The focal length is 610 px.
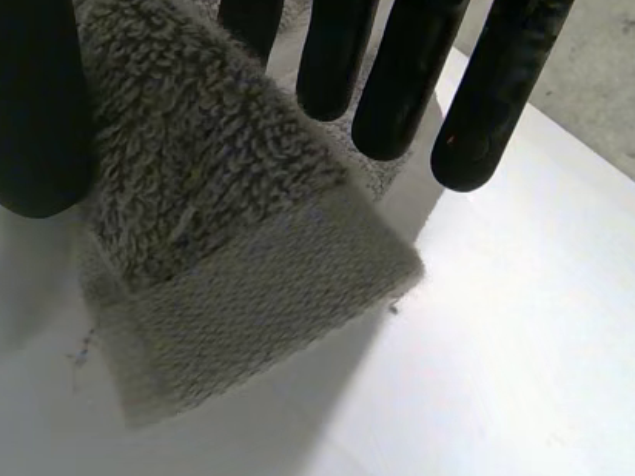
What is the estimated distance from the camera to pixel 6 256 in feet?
0.406

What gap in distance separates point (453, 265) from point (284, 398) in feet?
0.368

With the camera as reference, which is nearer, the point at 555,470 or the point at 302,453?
the point at 302,453

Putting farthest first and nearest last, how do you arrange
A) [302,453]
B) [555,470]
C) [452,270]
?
[452,270] → [555,470] → [302,453]

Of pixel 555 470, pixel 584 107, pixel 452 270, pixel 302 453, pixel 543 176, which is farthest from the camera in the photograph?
pixel 584 107

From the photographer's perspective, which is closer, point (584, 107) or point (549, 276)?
point (549, 276)

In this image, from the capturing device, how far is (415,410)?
164 mm

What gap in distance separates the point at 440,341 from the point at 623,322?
0.130 metres

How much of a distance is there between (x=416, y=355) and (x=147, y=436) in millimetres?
90

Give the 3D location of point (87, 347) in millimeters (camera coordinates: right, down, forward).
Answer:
(-46, 22, 120)

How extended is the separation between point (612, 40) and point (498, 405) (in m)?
0.496

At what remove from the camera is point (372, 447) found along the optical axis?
0.479 ft

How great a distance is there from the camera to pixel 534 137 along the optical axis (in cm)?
47.9

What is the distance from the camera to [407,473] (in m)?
0.146

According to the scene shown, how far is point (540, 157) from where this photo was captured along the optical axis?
44.0cm

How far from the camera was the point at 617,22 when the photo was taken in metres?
0.559

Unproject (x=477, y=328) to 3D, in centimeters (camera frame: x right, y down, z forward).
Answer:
(5.3, 3.0, 21.0)

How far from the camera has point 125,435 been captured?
0.371 feet

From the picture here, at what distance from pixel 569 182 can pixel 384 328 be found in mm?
298

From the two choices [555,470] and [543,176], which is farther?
[543,176]

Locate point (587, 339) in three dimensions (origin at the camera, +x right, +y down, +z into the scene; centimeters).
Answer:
(10.5, 3.9, 24.7)

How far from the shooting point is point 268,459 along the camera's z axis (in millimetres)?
127
